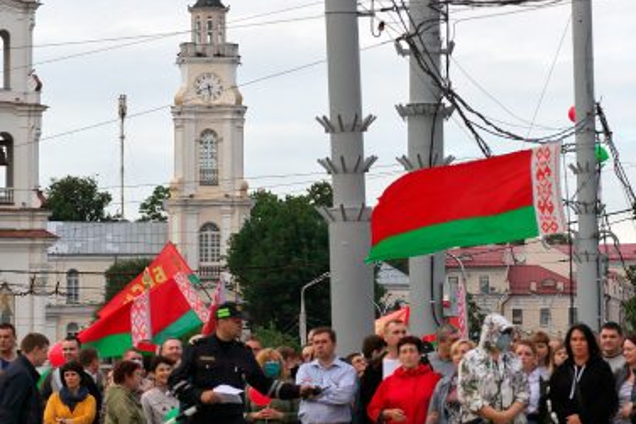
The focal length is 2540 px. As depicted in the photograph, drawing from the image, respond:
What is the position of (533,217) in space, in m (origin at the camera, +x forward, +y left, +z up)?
(24.23, -2.06, -0.05)

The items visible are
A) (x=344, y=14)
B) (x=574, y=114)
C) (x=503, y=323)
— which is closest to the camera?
(x=503, y=323)

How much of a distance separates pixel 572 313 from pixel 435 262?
38218 millimetres

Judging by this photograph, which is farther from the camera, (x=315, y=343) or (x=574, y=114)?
(x=574, y=114)

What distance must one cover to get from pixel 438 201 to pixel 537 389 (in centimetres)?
392

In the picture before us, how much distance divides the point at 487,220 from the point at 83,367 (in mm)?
4225

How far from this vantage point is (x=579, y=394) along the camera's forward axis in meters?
19.9

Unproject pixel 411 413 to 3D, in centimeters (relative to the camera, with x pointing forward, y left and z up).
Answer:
(2057, -76, -163)

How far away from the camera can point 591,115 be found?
105 ft

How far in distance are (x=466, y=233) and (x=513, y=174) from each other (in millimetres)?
730

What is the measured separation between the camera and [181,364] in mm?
19552

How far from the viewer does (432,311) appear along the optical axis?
25539mm

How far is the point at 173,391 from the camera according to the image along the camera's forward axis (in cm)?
1944

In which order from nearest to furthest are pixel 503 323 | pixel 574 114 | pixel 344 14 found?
pixel 503 323 < pixel 344 14 < pixel 574 114

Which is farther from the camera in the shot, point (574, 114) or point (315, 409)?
point (574, 114)

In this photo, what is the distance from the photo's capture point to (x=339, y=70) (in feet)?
78.8

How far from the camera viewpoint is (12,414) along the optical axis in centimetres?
2091

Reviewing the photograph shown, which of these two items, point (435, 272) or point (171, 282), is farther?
point (171, 282)

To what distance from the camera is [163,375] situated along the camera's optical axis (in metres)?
22.2

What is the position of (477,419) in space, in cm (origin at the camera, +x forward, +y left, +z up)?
(1972, -124, -162)

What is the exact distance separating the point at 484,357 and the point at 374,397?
1346mm

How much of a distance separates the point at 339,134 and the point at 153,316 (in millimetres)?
9812

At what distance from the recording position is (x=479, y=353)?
19722 millimetres
